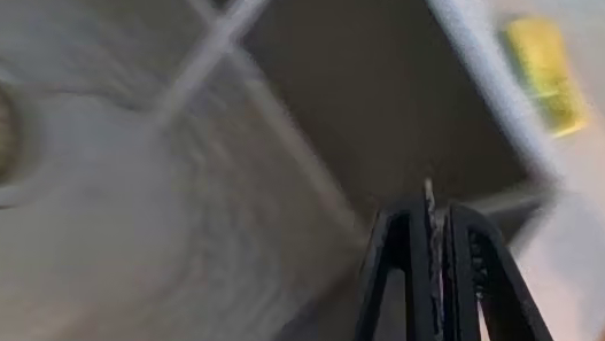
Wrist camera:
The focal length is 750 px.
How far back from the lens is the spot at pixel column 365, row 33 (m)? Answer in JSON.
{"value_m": 0.62}
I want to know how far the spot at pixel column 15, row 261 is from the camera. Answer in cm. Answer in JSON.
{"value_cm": 55}
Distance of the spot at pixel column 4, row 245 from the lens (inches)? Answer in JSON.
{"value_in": 22}
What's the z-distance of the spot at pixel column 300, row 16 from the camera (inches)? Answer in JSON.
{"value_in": 26}
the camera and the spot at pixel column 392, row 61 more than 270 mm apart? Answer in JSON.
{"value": true}
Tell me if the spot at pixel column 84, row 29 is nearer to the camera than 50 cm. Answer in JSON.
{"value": false}
